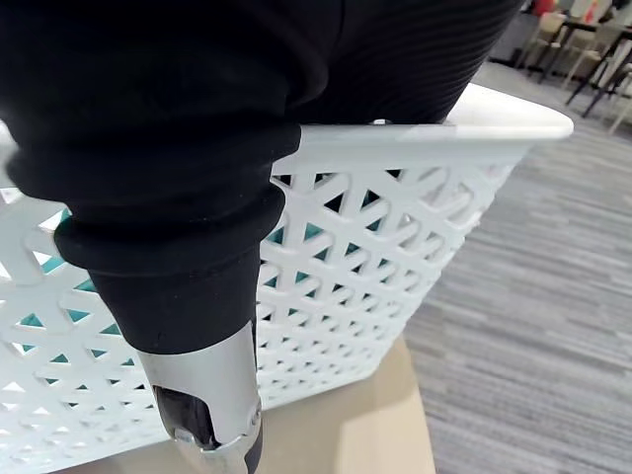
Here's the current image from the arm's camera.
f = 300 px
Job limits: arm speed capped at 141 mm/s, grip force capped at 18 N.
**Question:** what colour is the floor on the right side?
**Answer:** Streaky grey

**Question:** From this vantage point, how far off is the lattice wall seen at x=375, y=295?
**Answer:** 0.160 meters.

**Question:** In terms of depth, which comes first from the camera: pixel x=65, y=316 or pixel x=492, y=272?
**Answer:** Pixel x=65, y=316.

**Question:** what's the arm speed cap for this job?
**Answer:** 141 mm/s

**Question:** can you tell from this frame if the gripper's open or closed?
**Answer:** No, can't tell from this view

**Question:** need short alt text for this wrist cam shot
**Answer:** A black-sleeved robot arm with a silver tip in front of a white lattice-sided basket, with a grey floor beyond.

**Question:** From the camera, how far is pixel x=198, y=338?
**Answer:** 0.072 meters.

